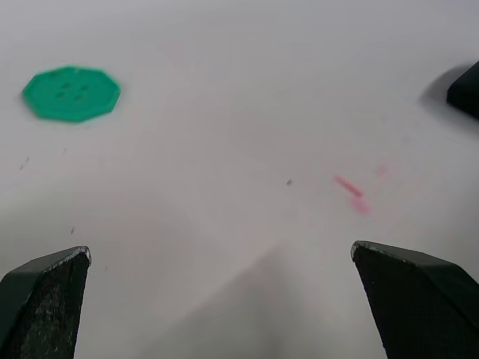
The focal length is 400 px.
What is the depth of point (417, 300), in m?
0.076
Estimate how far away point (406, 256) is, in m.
0.083
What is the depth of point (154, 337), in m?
0.115
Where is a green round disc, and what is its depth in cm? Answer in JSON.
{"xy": [70, 93], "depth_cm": 19.7}
